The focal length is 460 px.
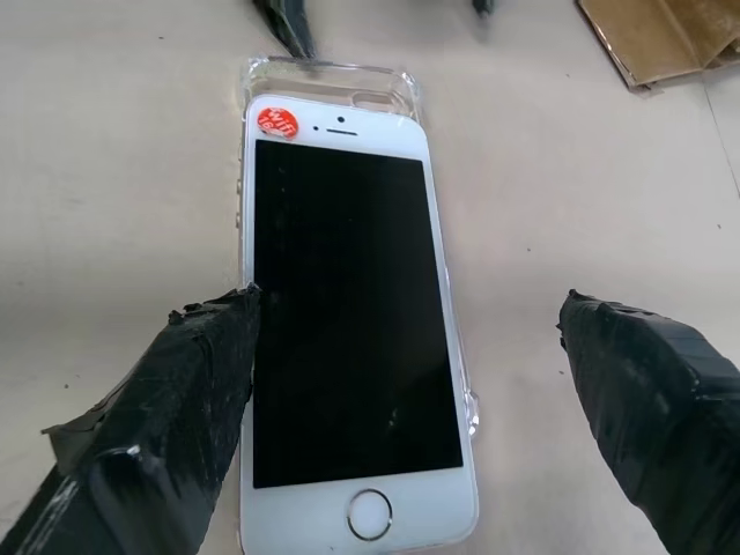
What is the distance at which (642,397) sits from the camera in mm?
67

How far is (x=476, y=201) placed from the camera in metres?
0.15

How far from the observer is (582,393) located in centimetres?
9.0

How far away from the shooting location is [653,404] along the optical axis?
0.07m

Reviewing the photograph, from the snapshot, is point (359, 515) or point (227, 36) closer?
point (359, 515)

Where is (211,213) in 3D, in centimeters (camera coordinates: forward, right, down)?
(12.1, -4.1, -1.7)

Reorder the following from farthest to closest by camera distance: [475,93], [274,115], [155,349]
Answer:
[475,93] → [274,115] → [155,349]

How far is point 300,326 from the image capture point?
0.11 meters

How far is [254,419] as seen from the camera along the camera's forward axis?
0.10 metres

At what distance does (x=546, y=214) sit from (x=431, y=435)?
0.296 ft

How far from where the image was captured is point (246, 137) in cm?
12.6

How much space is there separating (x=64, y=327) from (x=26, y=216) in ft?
0.10

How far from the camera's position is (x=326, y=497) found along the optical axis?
0.10 m

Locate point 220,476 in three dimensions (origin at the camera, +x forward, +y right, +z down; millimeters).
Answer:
(74, -23, 33)

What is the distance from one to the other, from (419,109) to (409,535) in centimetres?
12.8

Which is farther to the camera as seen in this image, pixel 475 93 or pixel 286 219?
pixel 475 93
